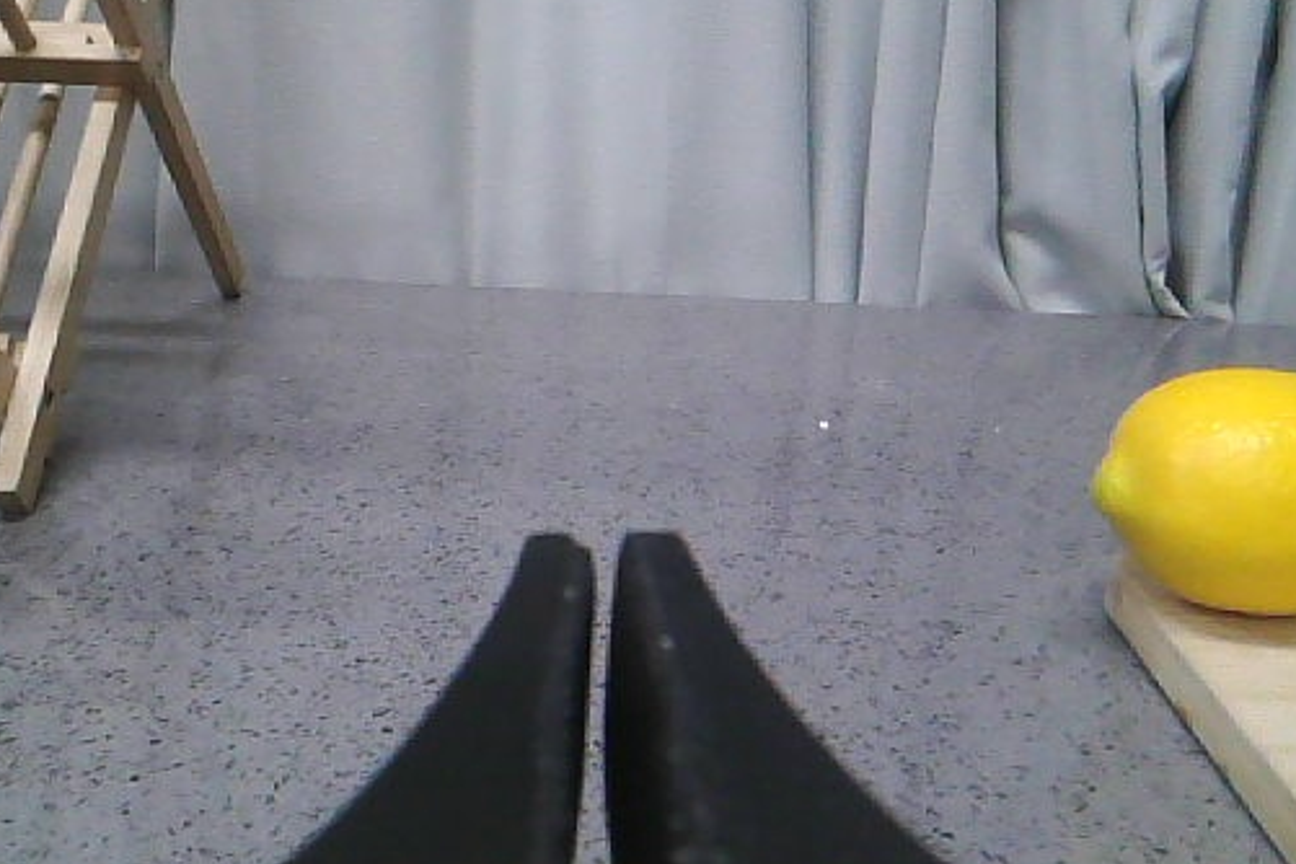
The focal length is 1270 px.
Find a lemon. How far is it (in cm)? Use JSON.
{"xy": [1268, 492], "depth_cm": 32.2}
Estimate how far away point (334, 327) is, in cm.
64.6
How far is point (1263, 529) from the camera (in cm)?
32.1
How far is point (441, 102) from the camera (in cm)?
72.0
